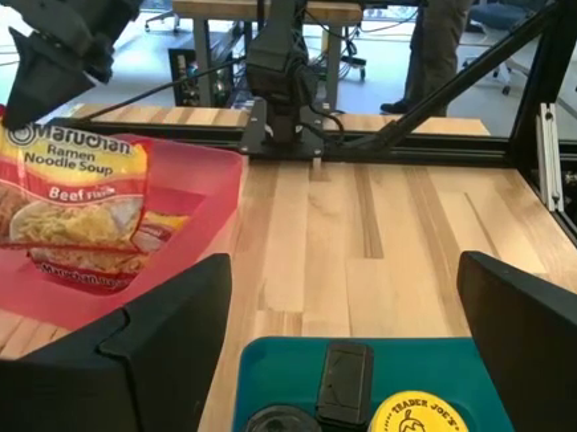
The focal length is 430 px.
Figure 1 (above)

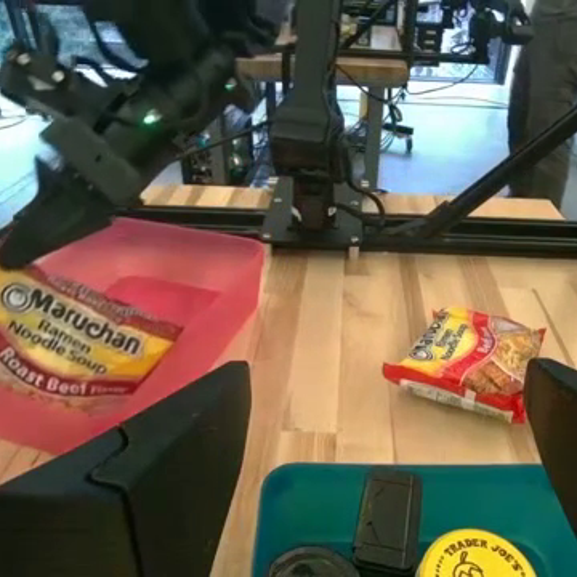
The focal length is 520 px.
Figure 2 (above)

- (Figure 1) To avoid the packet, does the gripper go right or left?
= right
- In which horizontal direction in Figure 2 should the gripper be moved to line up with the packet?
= right
